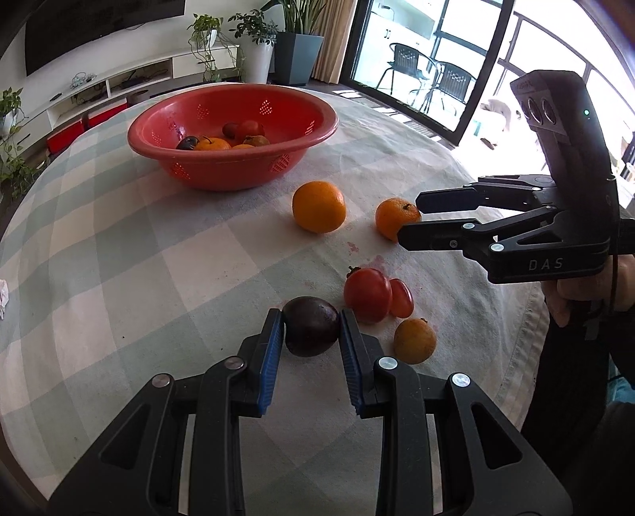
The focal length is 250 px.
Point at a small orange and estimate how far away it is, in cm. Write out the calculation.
Position in the image: (318, 201)
Endpoints: (292, 207), (345, 207)
Size in the image = 345 - 292 = 53 px
True size ≈ 3.7 cm
Depth = focal length × true size / size in the image = 250 × 3.7 / 53 = 17.5 cm
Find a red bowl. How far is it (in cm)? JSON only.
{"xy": [298, 120], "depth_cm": 24.2}
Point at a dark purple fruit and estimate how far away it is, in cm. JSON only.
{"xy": [312, 319], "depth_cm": 10.9}
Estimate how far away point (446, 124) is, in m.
1.77
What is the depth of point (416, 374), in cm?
6.9
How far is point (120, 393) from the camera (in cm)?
8.9
